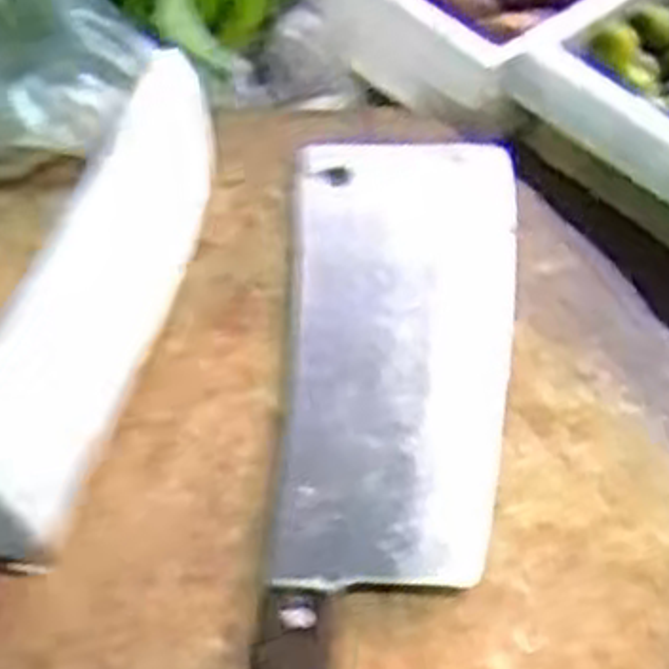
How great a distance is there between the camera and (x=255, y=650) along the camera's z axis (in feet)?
1.714

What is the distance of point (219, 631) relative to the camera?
535mm

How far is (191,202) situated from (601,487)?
193 mm

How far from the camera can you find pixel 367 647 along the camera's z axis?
1.738 feet

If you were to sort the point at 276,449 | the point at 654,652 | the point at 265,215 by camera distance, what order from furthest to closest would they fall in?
the point at 265,215 > the point at 276,449 > the point at 654,652

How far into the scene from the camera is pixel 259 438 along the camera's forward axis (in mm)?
583

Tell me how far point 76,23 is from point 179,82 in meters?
0.104

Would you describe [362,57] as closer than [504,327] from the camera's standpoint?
No

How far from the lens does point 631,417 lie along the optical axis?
22.77 inches

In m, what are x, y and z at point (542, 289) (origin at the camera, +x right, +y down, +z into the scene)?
(0.089, -0.019, 0.615)

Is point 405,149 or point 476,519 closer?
point 476,519

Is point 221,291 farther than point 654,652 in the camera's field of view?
Yes

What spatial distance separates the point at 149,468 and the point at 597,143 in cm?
25.2

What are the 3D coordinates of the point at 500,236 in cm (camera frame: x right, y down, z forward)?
(7.2, -4.2, 62.5)

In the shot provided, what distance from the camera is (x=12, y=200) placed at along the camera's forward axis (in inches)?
26.40

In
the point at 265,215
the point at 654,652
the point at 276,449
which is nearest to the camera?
the point at 654,652

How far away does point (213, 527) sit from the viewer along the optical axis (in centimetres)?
56.2

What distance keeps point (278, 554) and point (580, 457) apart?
126 millimetres

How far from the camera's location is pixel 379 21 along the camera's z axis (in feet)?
2.267

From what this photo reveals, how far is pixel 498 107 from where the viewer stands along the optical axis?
0.682 m

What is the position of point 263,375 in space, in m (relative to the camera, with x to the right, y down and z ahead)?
(-0.029, 0.017, 0.599)

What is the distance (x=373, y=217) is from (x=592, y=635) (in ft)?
0.679

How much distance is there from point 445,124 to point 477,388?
0.158 meters
